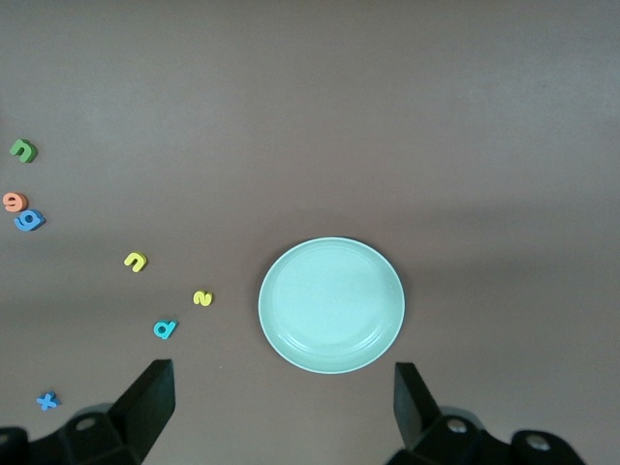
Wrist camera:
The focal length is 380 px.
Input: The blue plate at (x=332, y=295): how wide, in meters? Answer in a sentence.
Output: The true width of the blue plate at (x=332, y=295) is 0.197 m.
